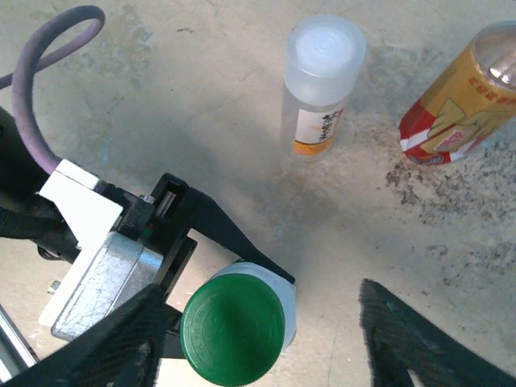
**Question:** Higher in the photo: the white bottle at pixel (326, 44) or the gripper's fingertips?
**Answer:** the white bottle at pixel (326, 44)

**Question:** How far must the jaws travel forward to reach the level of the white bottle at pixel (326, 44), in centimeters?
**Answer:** ~17.7 cm

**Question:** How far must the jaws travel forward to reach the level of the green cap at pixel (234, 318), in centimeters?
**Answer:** ~1.3 cm

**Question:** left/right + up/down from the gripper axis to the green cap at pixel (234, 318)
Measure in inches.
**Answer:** 0.4 in to the left, 0.9 in down

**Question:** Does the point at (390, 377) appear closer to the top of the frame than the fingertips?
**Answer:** no

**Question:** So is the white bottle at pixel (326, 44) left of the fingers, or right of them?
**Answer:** right

